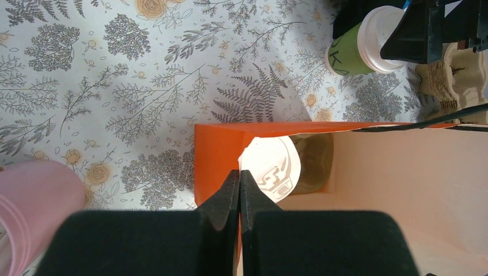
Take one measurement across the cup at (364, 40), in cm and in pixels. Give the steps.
Real span: about 7.4 cm
Opposite edges: (363, 19), (366, 73)
Apparent span = sqrt((366 - 363)^2 + (73 - 19)^2) = 54 px
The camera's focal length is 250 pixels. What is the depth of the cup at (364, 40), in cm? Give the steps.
Depth = focal length * real span / apparent span = 250 * 7.4 / 54 = 34.3 cm
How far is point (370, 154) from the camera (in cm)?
31.0
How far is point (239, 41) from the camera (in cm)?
39.0
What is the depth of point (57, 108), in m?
0.325
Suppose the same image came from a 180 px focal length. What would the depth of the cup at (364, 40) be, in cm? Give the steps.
Depth = focal length * real span / apparent span = 180 * 7.4 / 54 = 24.7 cm
